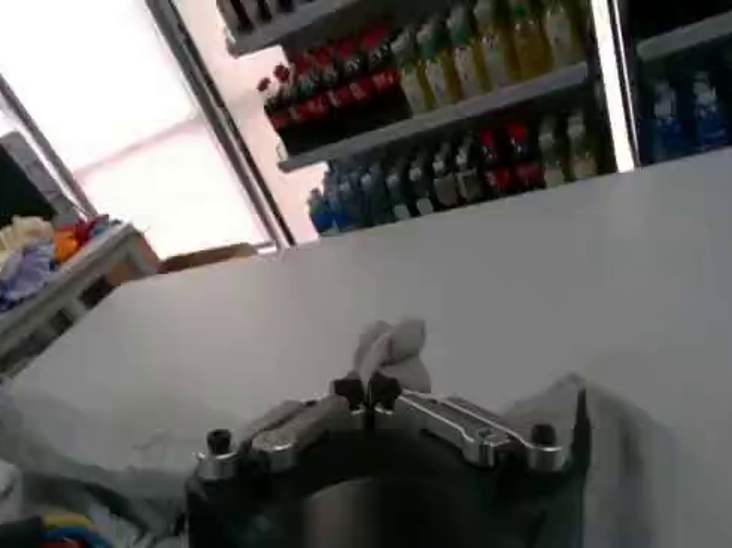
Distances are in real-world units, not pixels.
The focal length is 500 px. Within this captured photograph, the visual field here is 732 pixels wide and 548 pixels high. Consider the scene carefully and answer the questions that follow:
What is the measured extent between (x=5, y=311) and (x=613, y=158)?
4.845ft

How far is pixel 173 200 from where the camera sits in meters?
2.70

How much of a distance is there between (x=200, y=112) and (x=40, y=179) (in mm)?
1297

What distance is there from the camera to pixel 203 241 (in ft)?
9.19

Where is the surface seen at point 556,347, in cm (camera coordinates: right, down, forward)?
(13.6, 5.3, 35.5)

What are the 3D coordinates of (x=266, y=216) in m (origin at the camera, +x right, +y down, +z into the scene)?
(-0.503, -0.287, 2.477)

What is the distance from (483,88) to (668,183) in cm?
85.5

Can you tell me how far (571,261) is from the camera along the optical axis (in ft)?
1.42

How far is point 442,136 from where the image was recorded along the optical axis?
1.53m

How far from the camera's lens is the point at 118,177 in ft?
9.01

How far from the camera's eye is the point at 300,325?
525mm

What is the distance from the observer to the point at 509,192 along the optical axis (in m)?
1.34

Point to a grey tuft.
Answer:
(391, 349)

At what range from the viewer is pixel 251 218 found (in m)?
2.58

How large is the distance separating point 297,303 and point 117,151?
8.263 ft

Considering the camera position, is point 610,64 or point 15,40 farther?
point 15,40

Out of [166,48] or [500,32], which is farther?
[166,48]

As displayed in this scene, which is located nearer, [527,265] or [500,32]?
[527,265]
